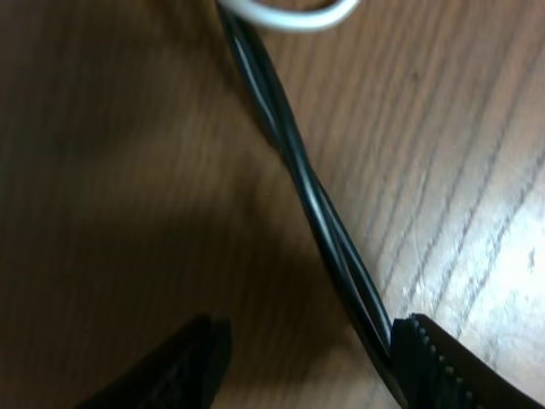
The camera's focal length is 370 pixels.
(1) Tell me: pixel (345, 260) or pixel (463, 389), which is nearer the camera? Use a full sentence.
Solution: Of pixel (345, 260) and pixel (463, 389), the camera is closer to pixel (463, 389).
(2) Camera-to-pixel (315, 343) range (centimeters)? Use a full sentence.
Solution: From the viewpoint of this photo, pixel (315, 343) is 11.7 cm away.
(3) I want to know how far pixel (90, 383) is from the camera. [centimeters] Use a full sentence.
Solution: From the viewpoint of this photo, pixel (90, 383) is 12.6 cm away.
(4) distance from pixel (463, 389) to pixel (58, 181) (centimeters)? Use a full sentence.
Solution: The vector from pixel (463, 389) to pixel (58, 181) has a length of 12.2 cm.
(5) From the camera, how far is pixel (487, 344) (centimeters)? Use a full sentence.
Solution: From the viewpoint of this photo, pixel (487, 344) is 11.0 cm away.
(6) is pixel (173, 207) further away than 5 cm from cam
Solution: yes
